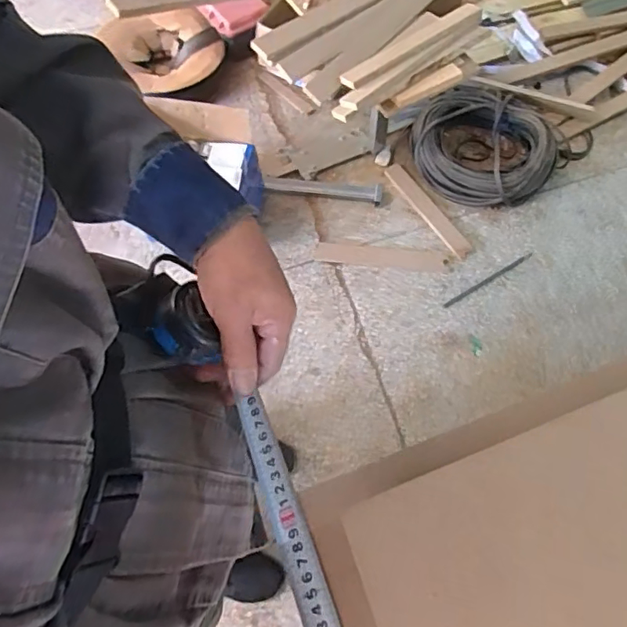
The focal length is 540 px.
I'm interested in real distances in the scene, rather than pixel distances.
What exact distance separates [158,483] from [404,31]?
1.269 meters

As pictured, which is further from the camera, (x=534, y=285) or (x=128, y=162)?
(x=534, y=285)

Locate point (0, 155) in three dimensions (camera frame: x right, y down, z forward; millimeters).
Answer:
(-115, -60, 210)

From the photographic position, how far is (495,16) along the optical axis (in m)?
1.878

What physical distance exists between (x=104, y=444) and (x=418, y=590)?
20.4cm

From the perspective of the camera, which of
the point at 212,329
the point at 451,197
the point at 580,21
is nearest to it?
the point at 212,329

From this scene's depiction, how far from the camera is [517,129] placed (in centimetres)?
165.3

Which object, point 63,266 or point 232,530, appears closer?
point 63,266

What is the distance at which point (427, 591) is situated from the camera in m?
0.319

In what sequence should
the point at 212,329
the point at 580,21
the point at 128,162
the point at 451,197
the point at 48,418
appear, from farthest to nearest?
1. the point at 580,21
2. the point at 451,197
3. the point at 212,329
4. the point at 128,162
5. the point at 48,418

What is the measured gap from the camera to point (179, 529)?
416 mm

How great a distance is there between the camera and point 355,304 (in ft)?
5.003

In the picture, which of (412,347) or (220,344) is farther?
(412,347)

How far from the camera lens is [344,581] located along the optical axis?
379 millimetres

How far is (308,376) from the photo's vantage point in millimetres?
1457

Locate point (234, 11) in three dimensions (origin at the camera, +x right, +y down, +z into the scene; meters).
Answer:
(-0.260, -1.018, 1.761)

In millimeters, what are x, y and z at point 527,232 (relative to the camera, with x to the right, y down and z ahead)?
(671, -255, 1593)

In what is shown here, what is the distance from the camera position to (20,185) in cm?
21.5

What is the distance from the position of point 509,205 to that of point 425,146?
32.5 centimetres

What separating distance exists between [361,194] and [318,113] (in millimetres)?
381

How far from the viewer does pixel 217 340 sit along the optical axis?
41.6cm

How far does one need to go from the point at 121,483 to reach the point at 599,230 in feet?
5.339

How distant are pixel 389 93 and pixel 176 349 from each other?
3.191 ft
